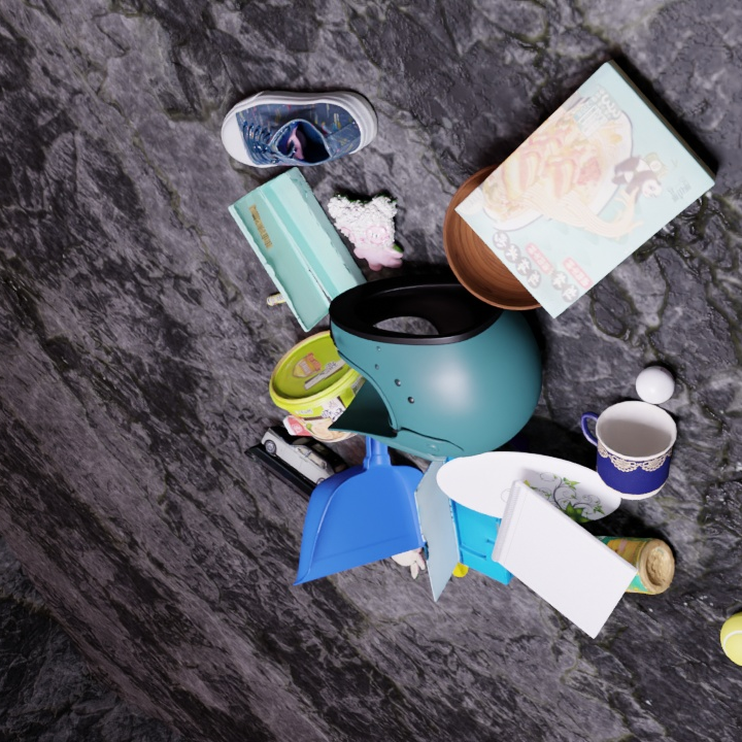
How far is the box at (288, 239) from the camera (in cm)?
118.8
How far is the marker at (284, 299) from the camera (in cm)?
130.3
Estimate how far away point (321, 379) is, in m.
1.237
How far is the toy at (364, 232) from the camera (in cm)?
113.1
